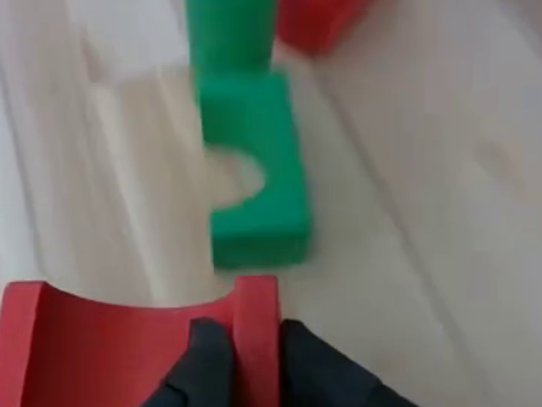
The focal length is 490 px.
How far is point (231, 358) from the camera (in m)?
0.085
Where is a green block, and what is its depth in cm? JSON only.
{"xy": [229, 11], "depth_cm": 14.2}
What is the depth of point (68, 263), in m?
0.168
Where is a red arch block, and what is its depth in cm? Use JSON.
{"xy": [86, 354], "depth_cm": 11.6}
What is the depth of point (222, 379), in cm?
7.6
